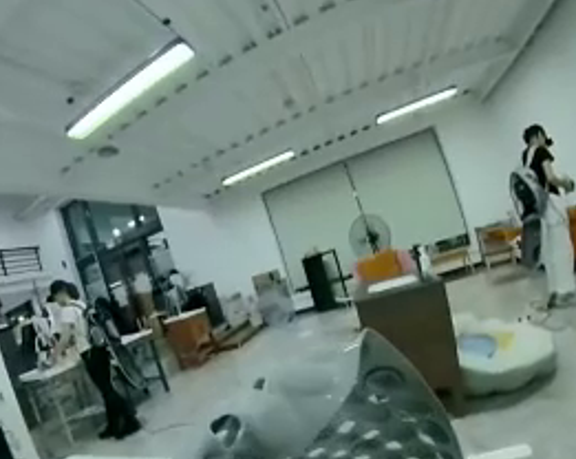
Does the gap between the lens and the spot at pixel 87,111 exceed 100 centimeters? Yep
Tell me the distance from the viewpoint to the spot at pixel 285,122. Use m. Approximately 4.728 meters
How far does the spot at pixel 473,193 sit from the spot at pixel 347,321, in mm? Approximately 2848 millimeters
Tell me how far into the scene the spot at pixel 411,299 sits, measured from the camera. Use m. Approximately 1.734 meters
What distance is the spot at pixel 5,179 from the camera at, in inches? Approximately 96.2 inches
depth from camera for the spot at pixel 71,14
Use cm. Approximately 163.4 centimeters
